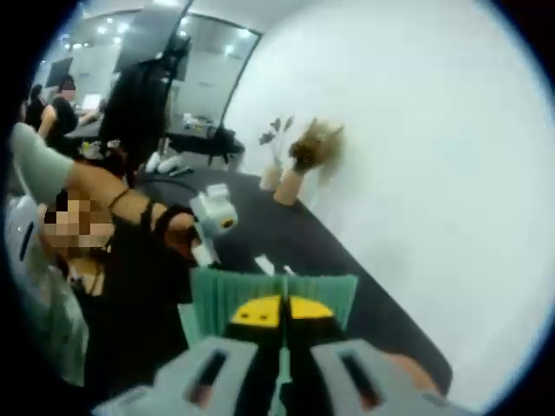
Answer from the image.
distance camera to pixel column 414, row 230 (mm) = 428
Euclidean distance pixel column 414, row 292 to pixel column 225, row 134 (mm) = 1523
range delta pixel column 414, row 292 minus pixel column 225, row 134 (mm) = -930
